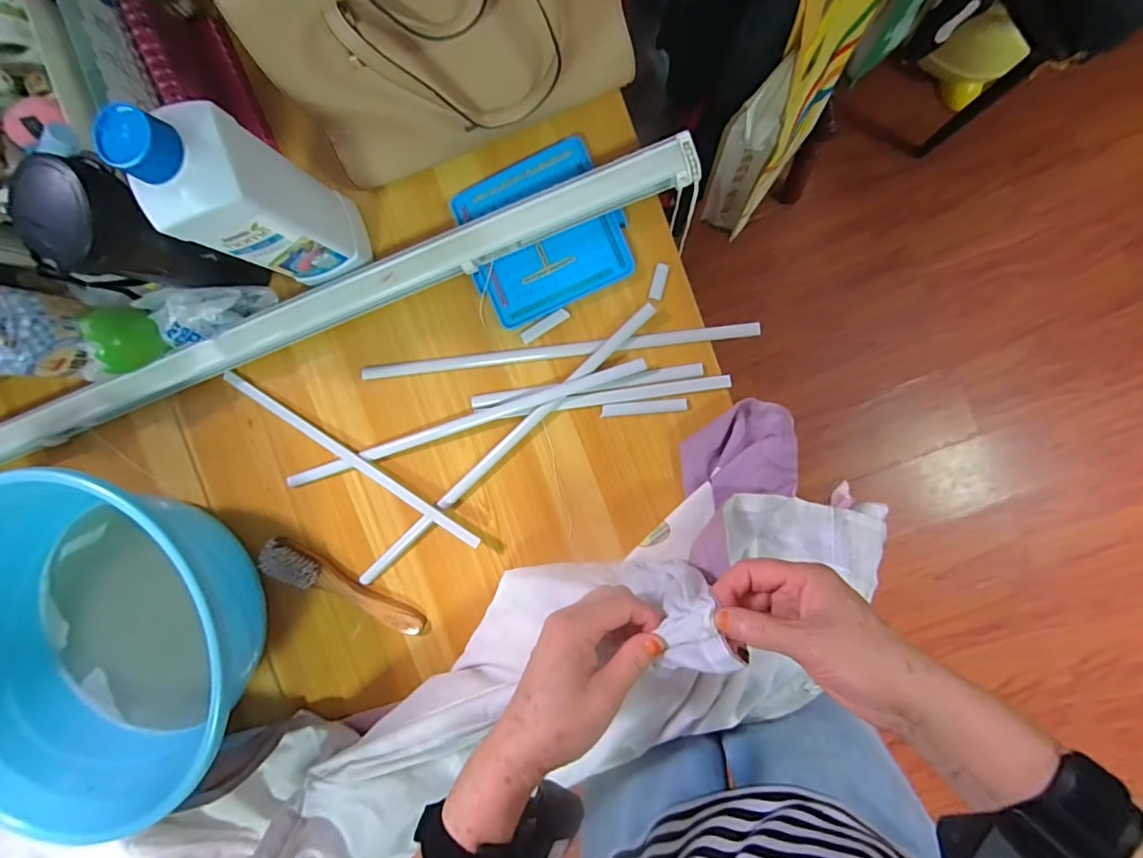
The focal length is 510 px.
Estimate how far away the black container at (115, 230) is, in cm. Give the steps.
Edge pixels: (31, 154), (235, 285)
Real span parallel to the image plane ≈ 22.2 cm
Span in the image = sqrt((235 - 31)^2 + (285 - 154)^2) = 242 px
Depth = focal length * real span / span in the image = 510 * 22.2 / 242 = 46.8 cm
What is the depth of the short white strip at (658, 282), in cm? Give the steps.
Edge pixels: (664, 262), (654, 301)
Real span parallel to the image plane ≈ 4.1 cm
Span in the image = sqrt((664 - 654)^2 + (301 - 262)^2) = 40 px
Depth = focal length * real span / span in the image = 510 * 4.1 / 40 = 52.3 cm
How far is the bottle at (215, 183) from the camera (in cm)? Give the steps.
Edge pixels: (102, 108), (341, 275)
Real span parallel to the image plane ≈ 25.2 cm
Span in the image = sqrt((341 - 102)^2 + (275 - 108)^2) = 292 px
Depth = focal length * real span / span in the image = 510 * 25.2 / 292 = 44.0 cm
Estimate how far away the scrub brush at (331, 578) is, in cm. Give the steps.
Edge pixels: (261, 548), (418, 635)
Real span parallel to the image plane ≈ 20.0 cm
Span in the image = sqrt((418 - 261)^2 + (635 - 548)^2) = 179 px
Depth = focal length * real span / span in the image = 510 * 20.0 / 179 = 57.0 cm
